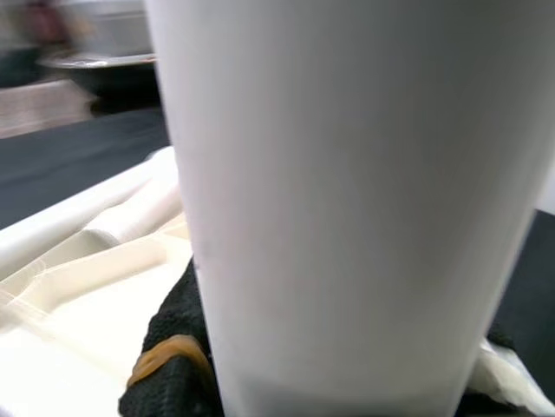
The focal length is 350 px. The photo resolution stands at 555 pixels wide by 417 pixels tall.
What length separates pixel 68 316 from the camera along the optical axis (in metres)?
0.239

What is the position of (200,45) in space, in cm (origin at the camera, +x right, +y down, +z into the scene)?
(-1.1, -2.3, 4.9)

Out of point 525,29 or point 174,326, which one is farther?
point 174,326

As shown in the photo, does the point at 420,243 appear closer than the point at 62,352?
Yes

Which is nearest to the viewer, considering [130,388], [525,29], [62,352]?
[525,29]

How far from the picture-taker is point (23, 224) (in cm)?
28.0

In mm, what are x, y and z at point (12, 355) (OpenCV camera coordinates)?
(-164, 91, 216)

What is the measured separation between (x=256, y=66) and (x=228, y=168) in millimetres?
15

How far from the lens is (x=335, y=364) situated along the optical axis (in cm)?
6.4

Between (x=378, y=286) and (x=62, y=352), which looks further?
(x=62, y=352)

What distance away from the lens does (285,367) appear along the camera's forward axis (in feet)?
0.218

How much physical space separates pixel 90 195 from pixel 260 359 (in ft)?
1.027

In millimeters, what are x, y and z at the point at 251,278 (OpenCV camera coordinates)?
(-5, 12, 61)

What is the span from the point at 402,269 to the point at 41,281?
0.904ft

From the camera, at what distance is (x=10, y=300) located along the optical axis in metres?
0.236

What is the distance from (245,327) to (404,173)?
4.0 centimetres

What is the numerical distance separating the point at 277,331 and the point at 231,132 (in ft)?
0.119

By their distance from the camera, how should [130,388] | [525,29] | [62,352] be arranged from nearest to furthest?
[525,29], [130,388], [62,352]

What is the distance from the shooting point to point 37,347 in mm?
223

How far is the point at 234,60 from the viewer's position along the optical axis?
0.048 metres

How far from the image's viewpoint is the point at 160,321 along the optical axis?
0.235ft

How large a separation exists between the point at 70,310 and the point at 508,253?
26.5 cm

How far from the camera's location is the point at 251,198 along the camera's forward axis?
0.177 feet
